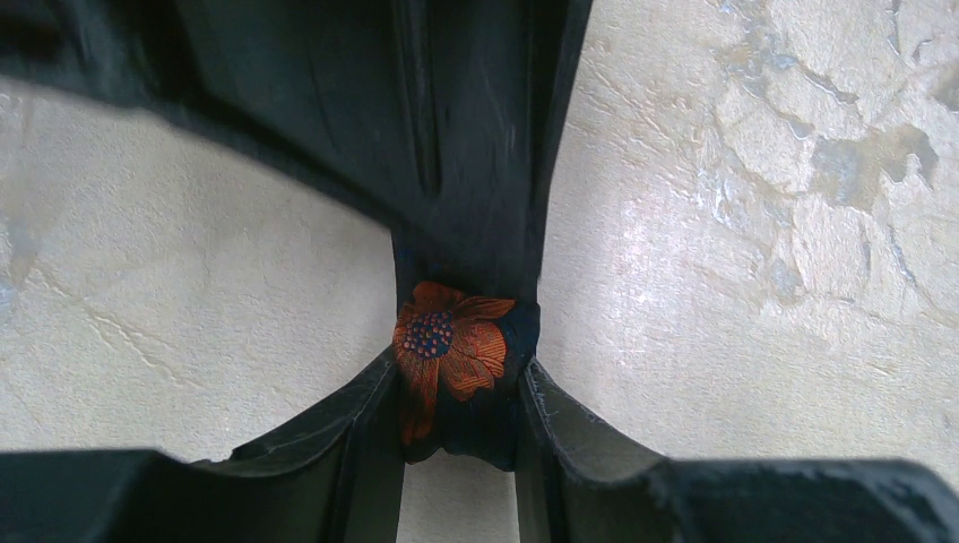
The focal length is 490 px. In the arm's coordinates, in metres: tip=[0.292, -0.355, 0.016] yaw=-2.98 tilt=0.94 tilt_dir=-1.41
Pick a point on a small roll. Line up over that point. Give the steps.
Small roll: pixel (465, 362)
Spot straight below the gripper: (461, 353)
Offset right in the image ≈ 0.002 m
Offset up in the image ≈ 0.000 m
Image right, in the arm's axes = (cos(yaw), sin(yaw)) = (cos(-2.98), sin(-2.98)) = (-0.987, -0.161)
Image up, in the arm's axes = (-sin(yaw), cos(yaw)) = (0.161, -0.987)
Move = offset right × image right + offset up × image up = 0.002 × (-0.987, -0.161) + 0.000 × (0.161, -0.987) = (-0.002, 0.000) m
Goal = tip + move = (0.292, -0.355) + (-0.002, 0.000) = (0.290, -0.355) m
Length of the move = √((-0.002)² + 0.000²) = 0.002 m
Lined up before the move (within 0.02 m)? 0.002 < 0.02, so yes
